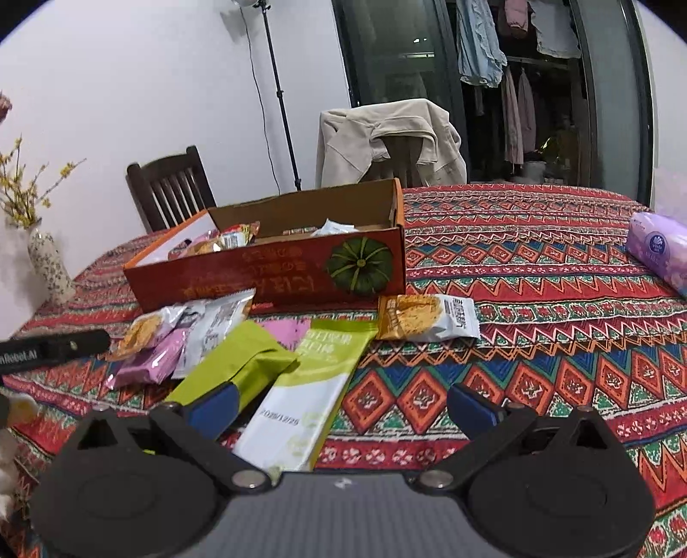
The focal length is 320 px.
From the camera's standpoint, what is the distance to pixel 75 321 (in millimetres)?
393

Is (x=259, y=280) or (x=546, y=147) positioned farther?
(x=546, y=147)

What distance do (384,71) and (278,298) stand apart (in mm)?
1974

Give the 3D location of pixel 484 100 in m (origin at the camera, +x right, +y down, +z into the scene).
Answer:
(1.387, -2.075, 2.429)

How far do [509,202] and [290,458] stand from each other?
0.56 m

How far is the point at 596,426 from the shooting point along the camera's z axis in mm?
63

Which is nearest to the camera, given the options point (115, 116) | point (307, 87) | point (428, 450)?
point (428, 450)

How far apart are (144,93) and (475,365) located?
129.8 cm

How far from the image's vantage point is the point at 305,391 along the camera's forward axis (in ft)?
0.60

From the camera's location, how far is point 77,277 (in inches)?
24.07

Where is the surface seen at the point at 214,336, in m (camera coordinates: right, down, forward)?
(-0.099, 0.021, 0.232)

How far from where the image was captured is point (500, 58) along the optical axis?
1.63 meters

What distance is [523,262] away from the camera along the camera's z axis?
0.32 m

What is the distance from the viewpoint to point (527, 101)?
85.87 inches

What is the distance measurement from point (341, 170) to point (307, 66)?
99.2 cm

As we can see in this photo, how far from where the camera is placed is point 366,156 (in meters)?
1.09

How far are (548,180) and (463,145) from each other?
2.08m

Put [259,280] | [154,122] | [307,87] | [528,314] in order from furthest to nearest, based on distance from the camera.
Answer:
[307,87] > [154,122] > [259,280] > [528,314]

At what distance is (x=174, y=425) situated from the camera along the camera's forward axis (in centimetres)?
7.3

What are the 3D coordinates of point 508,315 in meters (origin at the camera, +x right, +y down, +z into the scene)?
(0.140, 0.005, 0.247)

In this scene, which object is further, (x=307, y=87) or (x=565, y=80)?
(x=565, y=80)

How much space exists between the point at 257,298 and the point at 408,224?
0.866ft

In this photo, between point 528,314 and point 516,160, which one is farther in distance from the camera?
point 516,160
